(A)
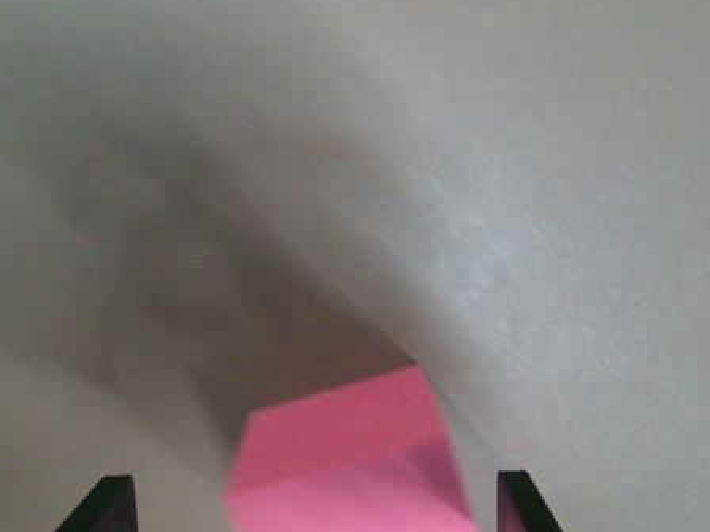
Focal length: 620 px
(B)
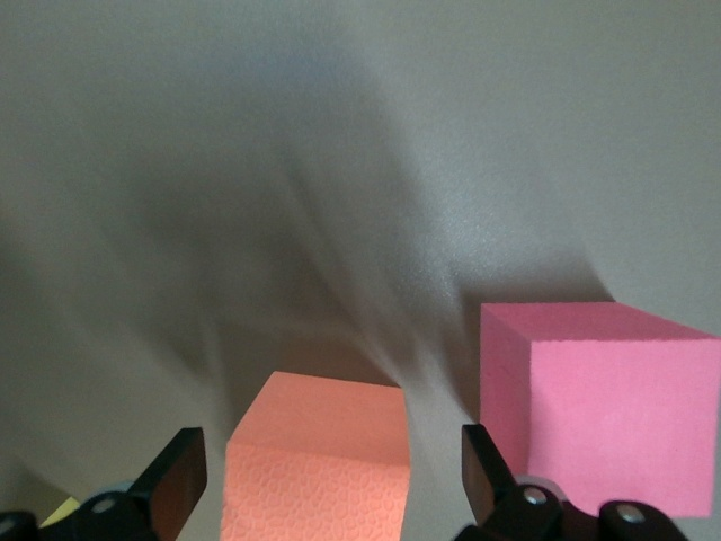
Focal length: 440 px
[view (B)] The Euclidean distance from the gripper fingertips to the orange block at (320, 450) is 2.6cm.
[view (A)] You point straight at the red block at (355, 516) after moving 1.0cm right and 0.3cm down.
